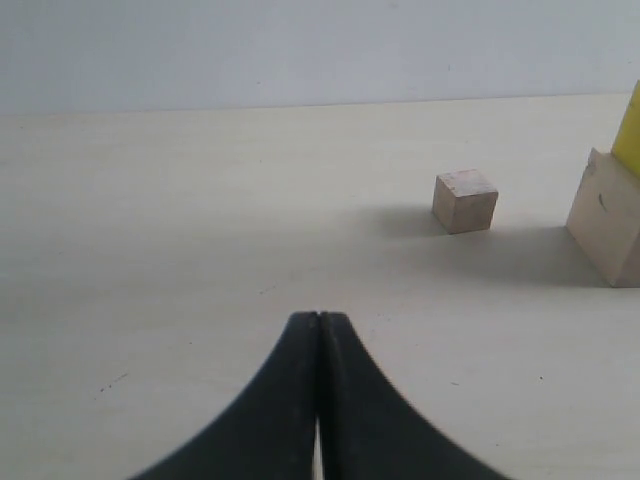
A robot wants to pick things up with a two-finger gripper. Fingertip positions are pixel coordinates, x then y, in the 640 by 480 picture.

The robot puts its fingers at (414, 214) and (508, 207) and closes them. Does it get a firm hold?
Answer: Yes

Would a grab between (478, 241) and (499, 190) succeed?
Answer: No

